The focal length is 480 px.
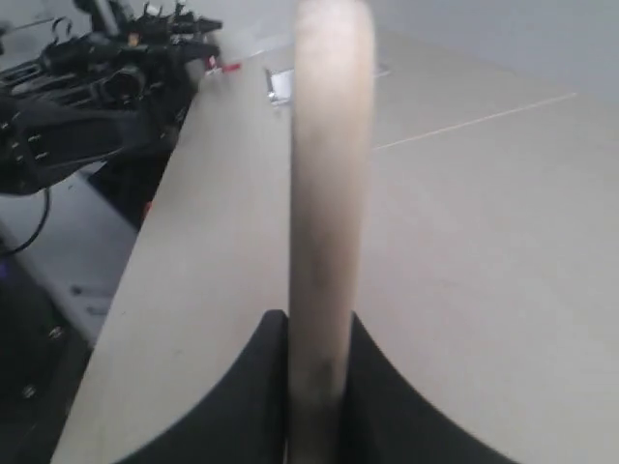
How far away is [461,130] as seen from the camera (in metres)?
0.710

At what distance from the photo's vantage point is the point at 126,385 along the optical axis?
40.9 cm

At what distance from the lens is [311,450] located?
0.304 ft

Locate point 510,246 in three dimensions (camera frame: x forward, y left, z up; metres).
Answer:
(0.446, -0.187, -0.030)

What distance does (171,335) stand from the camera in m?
0.452

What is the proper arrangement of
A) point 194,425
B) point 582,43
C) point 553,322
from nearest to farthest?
point 194,425, point 553,322, point 582,43

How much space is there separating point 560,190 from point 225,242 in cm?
38.0

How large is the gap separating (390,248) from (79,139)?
0.302 m

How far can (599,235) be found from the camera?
0.429m

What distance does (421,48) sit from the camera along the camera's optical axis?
1.221 m

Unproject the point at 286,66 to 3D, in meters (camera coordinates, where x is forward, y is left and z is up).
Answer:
(1.484, 0.067, 0.458)

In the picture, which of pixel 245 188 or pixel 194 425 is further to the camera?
pixel 245 188

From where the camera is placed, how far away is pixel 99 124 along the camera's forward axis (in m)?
0.315

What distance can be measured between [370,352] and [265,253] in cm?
44.9

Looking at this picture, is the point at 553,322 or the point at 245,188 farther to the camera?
the point at 245,188

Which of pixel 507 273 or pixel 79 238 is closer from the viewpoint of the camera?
pixel 507 273

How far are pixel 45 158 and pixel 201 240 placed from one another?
304 millimetres

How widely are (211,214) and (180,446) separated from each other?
2.019 ft

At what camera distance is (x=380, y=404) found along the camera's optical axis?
0.253ft

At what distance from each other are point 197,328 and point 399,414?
0.403 metres

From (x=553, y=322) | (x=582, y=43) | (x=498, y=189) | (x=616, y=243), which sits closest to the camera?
(x=553, y=322)

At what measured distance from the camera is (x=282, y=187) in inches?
27.14

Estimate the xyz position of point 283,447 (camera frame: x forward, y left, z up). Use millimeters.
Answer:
(101, 5, -49)
